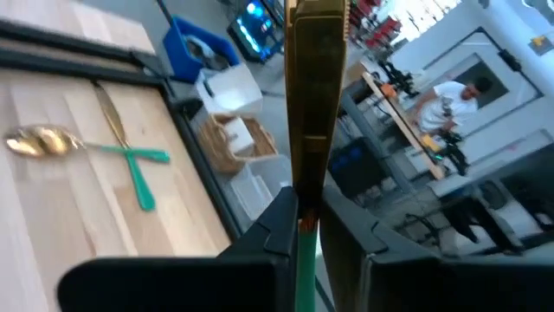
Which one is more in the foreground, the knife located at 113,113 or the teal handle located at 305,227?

the teal handle

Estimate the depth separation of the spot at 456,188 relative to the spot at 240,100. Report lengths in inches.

48.1 inches

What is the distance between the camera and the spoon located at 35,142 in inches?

13.1 inches

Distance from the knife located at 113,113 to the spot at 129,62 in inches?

5.0 inches

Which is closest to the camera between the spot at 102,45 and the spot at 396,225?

the spot at 102,45

